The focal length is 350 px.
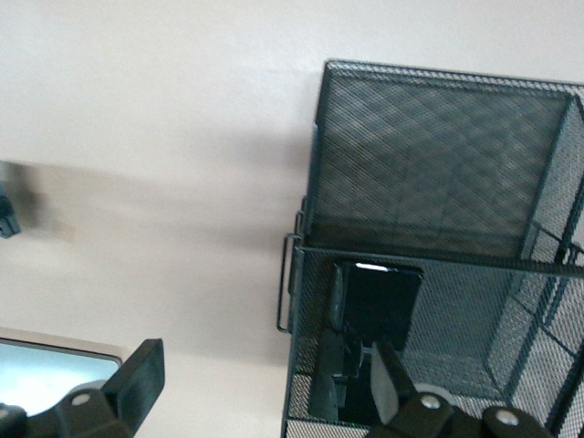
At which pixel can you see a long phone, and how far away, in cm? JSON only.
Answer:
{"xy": [378, 310], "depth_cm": 28.4}

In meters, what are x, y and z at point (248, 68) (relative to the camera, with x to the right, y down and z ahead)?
(-0.047, -0.157, 0.364)

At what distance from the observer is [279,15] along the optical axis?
0.347 metres

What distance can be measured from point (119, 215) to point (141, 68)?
171mm

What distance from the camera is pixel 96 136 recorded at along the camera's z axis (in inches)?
15.64

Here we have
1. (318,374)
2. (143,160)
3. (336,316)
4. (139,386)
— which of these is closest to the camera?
(139,386)

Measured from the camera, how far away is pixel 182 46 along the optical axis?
0.362 metres

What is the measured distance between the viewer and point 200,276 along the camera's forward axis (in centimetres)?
44.1

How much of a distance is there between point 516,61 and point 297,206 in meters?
0.263

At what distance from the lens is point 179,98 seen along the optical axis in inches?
14.86

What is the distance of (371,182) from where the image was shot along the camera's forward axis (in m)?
0.388

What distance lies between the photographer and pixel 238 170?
1.300 feet

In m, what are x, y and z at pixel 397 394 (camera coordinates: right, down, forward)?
(0.034, 0.057, 0.114)

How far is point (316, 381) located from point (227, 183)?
8.92 inches

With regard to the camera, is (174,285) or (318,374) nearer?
(318,374)

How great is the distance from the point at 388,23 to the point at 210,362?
18.08 inches

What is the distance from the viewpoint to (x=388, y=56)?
35.0cm

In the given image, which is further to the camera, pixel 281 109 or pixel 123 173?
pixel 123 173
